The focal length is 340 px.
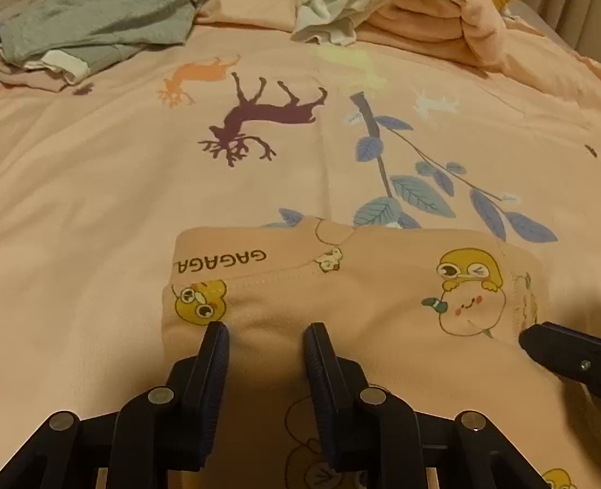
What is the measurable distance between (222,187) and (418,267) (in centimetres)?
11.5

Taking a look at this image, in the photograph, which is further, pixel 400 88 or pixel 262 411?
pixel 400 88

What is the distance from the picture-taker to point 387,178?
0.681 ft

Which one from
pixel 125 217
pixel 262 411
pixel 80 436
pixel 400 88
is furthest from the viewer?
pixel 400 88

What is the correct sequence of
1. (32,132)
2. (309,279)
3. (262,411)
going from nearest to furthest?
(262,411), (309,279), (32,132)

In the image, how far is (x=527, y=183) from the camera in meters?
0.232

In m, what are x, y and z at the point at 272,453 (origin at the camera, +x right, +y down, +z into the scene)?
(-0.007, 0.065, 0.091)

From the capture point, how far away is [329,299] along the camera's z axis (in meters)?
0.124

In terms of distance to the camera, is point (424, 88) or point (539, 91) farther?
point (539, 91)

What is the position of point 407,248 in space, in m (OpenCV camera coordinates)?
(0.047, 0.001, 0.143)

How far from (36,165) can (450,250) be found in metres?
0.263

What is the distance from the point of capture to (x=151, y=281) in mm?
143

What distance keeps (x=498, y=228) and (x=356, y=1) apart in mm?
317

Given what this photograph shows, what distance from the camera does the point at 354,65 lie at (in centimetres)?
29.8

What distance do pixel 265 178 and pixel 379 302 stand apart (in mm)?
106

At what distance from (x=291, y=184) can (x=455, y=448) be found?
0.162m

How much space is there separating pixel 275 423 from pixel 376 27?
454 mm

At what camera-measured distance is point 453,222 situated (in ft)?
0.619

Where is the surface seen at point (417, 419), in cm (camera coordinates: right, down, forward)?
(3.0, 4.3, 7.2)

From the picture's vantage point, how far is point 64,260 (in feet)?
0.463

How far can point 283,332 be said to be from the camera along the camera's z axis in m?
0.114

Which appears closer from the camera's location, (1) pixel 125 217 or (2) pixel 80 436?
(2) pixel 80 436

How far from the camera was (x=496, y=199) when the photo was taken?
0.211 meters
